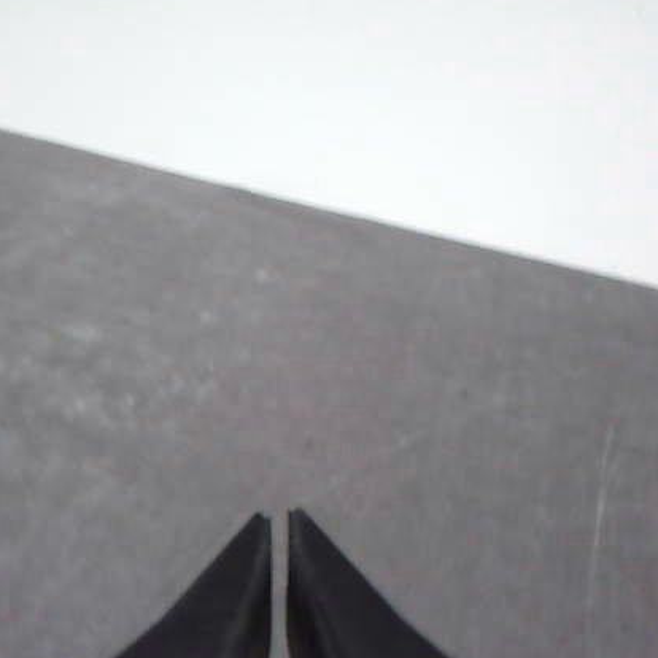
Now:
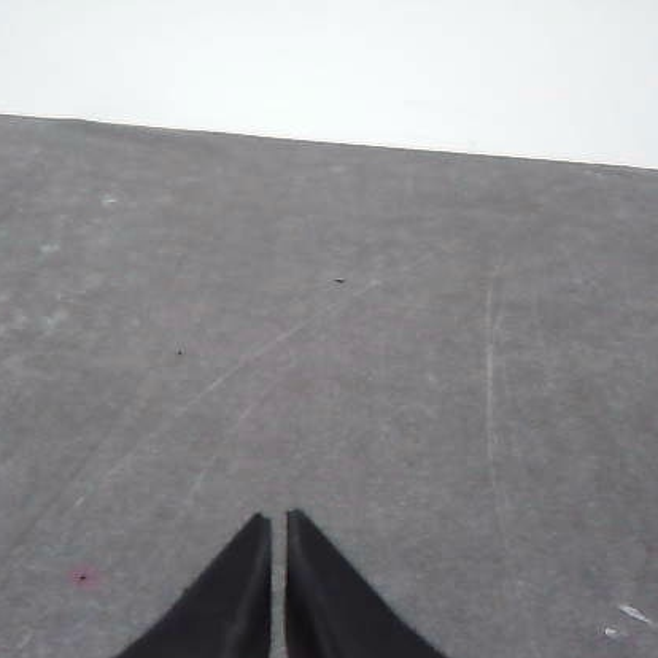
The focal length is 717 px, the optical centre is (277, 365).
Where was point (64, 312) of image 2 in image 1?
[214, 382]
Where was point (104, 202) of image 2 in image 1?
[258, 277]
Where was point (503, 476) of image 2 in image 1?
[597, 628]
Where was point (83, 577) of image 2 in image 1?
hidden
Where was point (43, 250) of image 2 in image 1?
[202, 317]
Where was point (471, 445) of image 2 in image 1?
[570, 590]
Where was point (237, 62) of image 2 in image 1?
[397, 160]
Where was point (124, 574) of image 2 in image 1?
hidden
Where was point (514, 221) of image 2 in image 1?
[644, 357]
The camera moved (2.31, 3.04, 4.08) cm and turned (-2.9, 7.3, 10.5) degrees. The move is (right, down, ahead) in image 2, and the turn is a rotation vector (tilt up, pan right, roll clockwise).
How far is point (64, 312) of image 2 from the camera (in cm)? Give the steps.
Match in image 1: (214, 382)
Lens distortion: small
Corrected for the turn = (214, 382) rotated by (2.9, -7.3, -10.5) degrees = (122, 366)
Parallax in x = 122 - 64 = 58 px
Pixels from centre = 122 - 277 = -155 px
Depth = (focal length * move right - pixels from centre * move ahead) / parallax = (717 * 2.31 - (-155) * 4.08) / 58 = (1656.27 - (-632.4)) / 58 = 2288.67 / 58 = 39.5 cm
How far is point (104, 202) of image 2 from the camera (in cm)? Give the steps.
Match in image 1: (258, 277)
Lens distortion: small
Corrected for the turn = (258, 277) rotated by (2.9, -7.3, -10.5) degrees = (146, 252)
Parallax in y = 252 - 202 = 50 px
Pixels from centre = 252 - 365 = -113 px
Depth = (focal length * move down - pixels from centre * move ahead) / parallax = (717 * 3.04 - (-113) * 4.08) / 50 = (2179.68 - (-461.04)) / 50 = 2640.72 / 50 = 52.8 cm
